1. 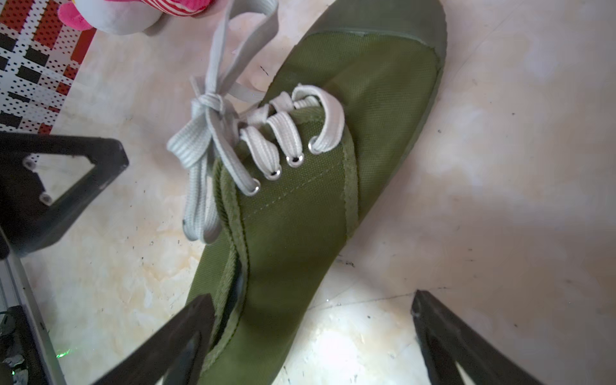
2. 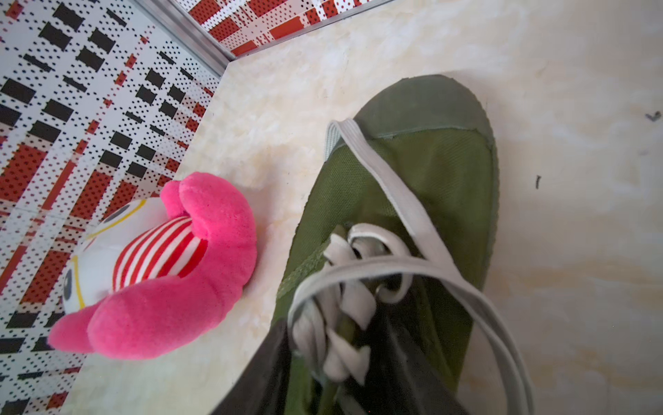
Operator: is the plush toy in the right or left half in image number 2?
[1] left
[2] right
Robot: 1
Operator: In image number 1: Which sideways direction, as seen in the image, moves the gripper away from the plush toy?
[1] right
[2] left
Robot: 1
